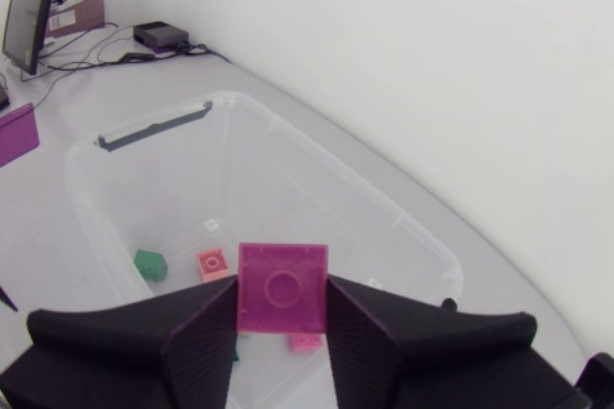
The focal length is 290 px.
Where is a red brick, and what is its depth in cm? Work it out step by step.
Location: (281, 287)
Endpoints: (281, 332), (283, 244)
Size in the image = √((283 - 281)² + (332 - 244)²) = 88 px
Actual size ≈ 3.1 cm
Distance from the camera = focal length × actual size / size in the image = 290 × 3.1 / 88 = 10.2 cm
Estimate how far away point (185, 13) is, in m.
0.83
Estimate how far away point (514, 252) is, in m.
0.45
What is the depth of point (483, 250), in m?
0.46
